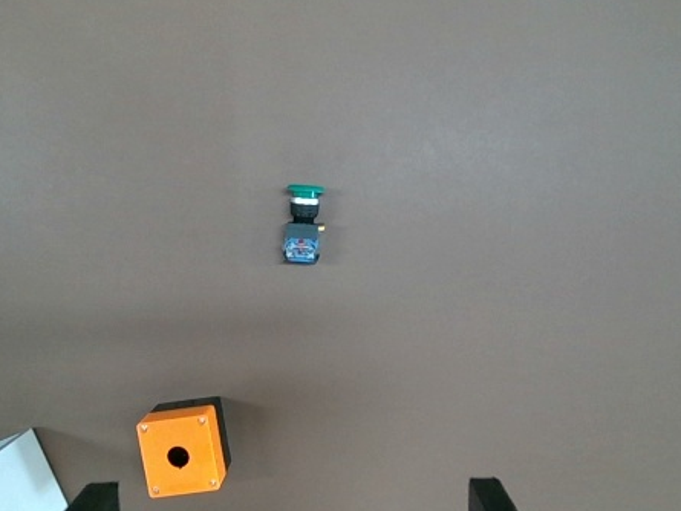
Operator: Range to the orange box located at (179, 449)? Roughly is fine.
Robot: 59 cm
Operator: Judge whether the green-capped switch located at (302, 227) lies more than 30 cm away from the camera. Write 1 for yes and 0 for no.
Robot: 1
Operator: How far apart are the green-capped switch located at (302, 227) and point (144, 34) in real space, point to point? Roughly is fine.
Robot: 26 cm
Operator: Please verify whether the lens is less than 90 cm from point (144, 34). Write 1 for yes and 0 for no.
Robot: 1
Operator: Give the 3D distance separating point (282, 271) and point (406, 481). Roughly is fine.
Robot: 27 cm
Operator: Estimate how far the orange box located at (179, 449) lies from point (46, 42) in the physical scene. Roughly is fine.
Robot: 44 cm
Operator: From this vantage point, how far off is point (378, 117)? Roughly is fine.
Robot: 61 cm
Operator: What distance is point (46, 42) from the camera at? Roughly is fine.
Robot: 61 cm
